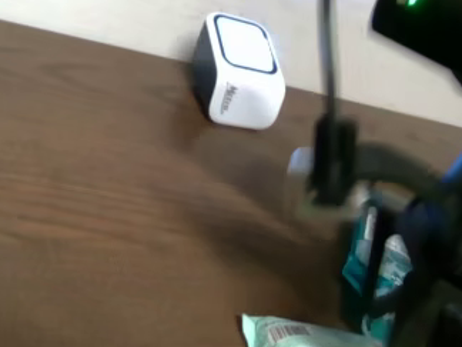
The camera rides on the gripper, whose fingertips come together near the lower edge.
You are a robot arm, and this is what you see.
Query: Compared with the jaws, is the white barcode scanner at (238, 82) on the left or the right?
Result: right
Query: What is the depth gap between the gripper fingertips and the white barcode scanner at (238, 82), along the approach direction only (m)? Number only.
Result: 0.408
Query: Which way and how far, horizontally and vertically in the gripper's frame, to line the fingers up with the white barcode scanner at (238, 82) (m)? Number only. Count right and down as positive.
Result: [0.037, 0.063]
